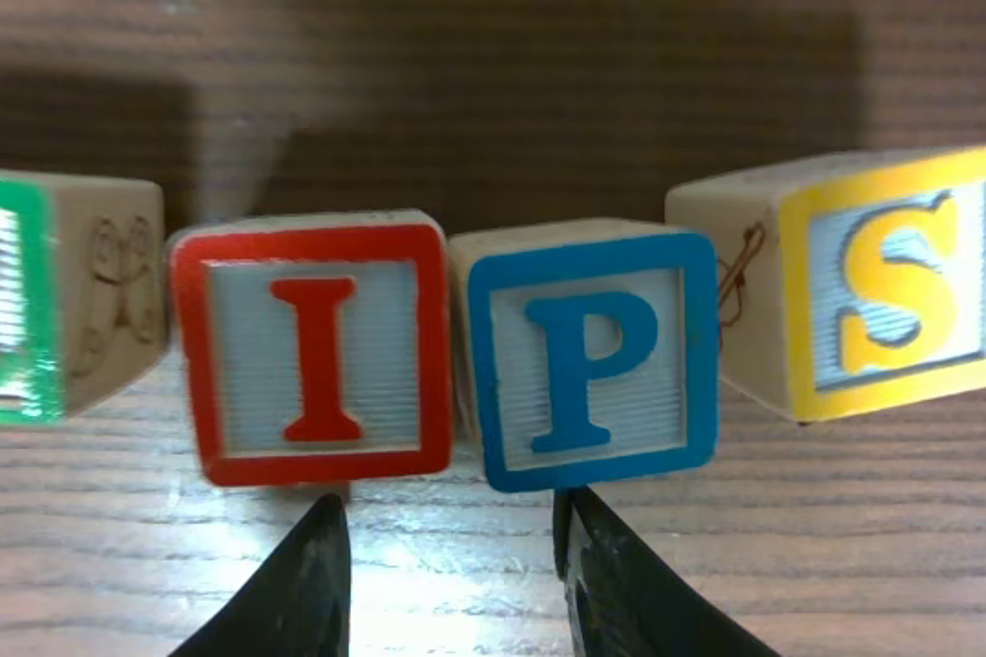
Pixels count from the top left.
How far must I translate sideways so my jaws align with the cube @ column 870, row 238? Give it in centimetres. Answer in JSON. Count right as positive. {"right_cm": 5.1}
